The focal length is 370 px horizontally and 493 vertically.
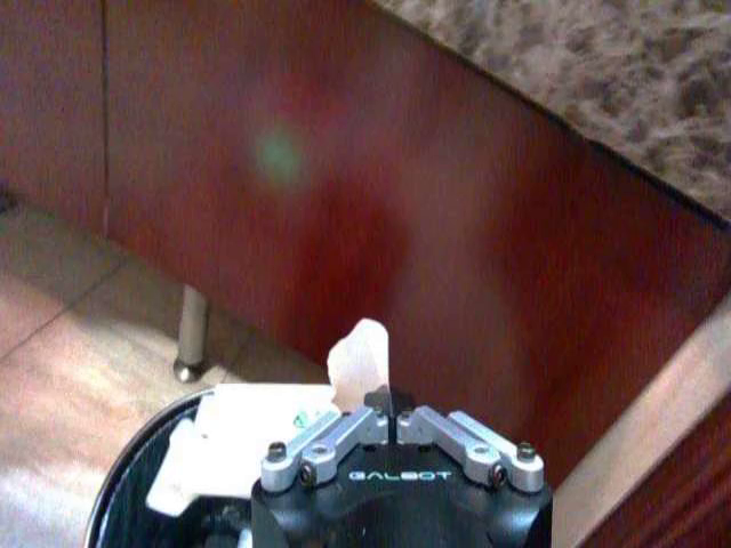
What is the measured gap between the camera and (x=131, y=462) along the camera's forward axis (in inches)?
13.36
